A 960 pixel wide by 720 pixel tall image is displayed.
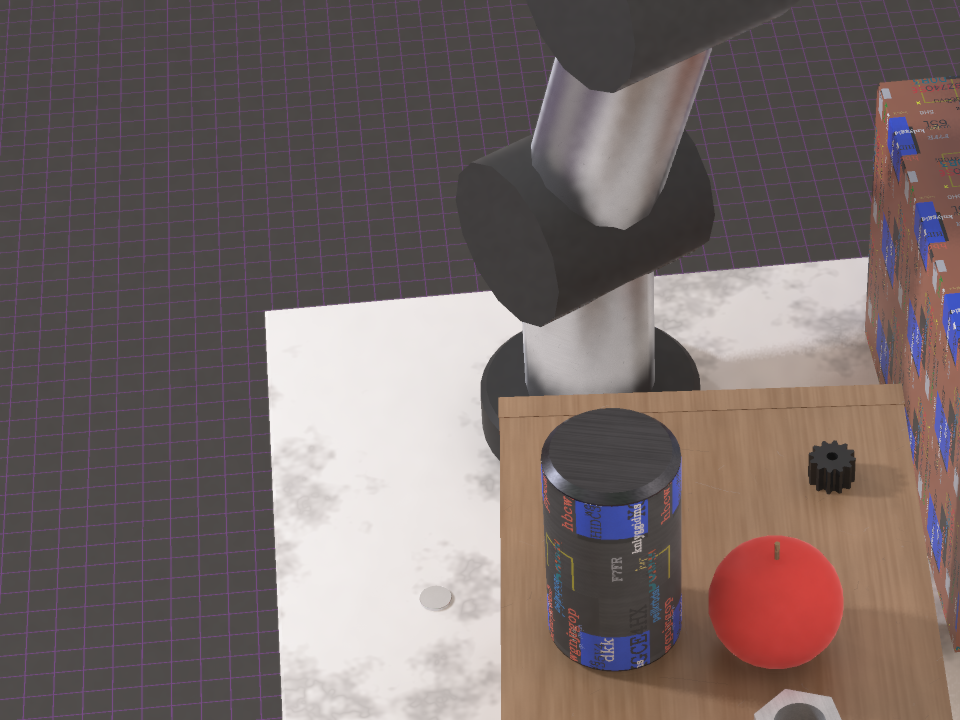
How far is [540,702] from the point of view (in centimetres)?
144.1

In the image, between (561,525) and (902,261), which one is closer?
(561,525)

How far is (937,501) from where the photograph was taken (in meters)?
1.713

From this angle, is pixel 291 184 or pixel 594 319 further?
pixel 291 184

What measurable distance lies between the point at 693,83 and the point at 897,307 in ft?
0.838

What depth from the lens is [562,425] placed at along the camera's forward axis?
4.622 feet

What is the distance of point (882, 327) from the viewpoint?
1.845 meters

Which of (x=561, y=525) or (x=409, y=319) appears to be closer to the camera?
(x=561, y=525)

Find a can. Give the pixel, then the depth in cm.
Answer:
(613, 538), 138.7 cm

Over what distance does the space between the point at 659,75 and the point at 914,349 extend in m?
0.271

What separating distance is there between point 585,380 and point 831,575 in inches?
15.17

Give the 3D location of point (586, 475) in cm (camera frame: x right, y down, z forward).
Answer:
(5.0, 5.4, 138.3)

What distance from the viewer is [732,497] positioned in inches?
60.66

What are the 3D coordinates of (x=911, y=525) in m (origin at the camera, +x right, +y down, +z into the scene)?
(0.221, 0.085, 1.519)

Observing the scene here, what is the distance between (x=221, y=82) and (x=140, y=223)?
284 mm

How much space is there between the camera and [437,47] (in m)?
3.723

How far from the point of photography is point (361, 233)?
3454mm

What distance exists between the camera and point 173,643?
2.982m
